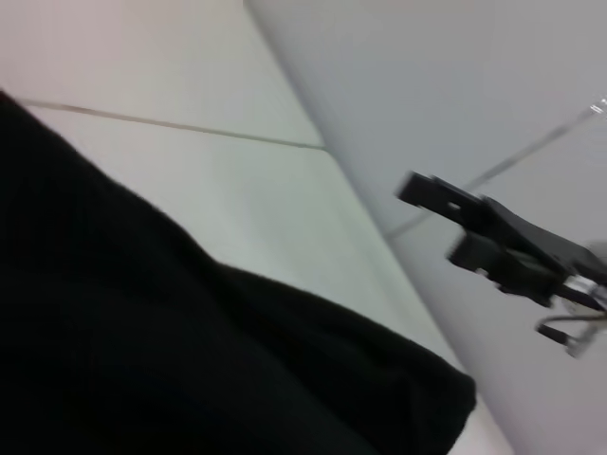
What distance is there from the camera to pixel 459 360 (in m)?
0.821

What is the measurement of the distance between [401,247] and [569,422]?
1.048 feet

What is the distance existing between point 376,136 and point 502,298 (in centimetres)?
28.9

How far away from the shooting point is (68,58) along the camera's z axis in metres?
0.455

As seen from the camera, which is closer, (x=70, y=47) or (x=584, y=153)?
(x=70, y=47)

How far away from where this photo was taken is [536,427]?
795mm

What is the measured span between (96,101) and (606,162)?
0.604 meters

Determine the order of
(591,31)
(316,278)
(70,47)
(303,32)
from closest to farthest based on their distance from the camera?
(70,47) < (316,278) < (591,31) < (303,32)

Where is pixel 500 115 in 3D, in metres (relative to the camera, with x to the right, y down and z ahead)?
(0.269, -0.154, 0.771)

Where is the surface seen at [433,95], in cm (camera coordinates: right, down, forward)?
(19.0, -18.9, 80.6)

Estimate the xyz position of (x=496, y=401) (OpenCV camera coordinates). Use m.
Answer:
(0.277, 0.238, 0.812)

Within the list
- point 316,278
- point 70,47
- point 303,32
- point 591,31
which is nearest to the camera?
point 70,47

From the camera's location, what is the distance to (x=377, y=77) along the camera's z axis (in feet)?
2.750

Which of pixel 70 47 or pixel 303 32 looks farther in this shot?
pixel 303 32

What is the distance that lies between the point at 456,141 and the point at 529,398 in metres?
0.365

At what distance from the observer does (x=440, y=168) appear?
2.669 feet

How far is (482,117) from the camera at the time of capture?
781 millimetres

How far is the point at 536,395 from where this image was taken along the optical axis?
0.791 m

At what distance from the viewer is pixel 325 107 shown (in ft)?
2.881

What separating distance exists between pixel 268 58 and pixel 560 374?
0.602 meters

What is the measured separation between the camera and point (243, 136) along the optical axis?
639 mm

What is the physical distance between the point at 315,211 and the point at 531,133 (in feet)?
1.016

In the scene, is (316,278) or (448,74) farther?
(448,74)
